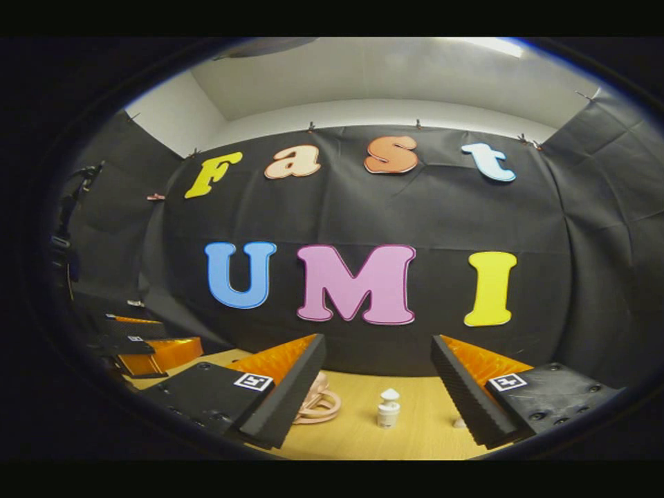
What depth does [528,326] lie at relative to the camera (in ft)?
1.399

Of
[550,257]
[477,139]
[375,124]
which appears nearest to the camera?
[550,257]

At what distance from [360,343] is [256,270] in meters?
0.472

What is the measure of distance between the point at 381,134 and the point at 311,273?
65.7 centimetres

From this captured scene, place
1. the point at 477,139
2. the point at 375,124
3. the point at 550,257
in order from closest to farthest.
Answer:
the point at 550,257
the point at 477,139
the point at 375,124

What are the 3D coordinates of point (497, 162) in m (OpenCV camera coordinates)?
(0.608, -0.417, 0.542)

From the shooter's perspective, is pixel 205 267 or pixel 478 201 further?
pixel 205 267

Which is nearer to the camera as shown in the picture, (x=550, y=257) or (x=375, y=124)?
(x=550, y=257)

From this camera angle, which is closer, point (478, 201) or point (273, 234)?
point (478, 201)

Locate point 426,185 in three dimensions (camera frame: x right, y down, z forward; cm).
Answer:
(29.9, -24.9, 61.4)

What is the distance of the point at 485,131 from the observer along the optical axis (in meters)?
0.595

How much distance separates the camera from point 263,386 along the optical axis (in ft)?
0.210

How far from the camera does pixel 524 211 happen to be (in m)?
0.490

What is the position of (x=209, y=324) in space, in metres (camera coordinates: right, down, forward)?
(-0.587, 0.357, 0.758)

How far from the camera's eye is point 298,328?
0.676 meters

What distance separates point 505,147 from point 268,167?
1.013 meters

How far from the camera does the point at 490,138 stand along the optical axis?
1.831 ft

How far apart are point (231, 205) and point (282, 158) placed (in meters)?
0.302

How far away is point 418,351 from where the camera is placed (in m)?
0.548

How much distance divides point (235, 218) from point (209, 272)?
0.263 metres

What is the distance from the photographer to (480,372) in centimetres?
6.3

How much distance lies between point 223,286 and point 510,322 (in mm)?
1095

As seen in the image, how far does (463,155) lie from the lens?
0.586m
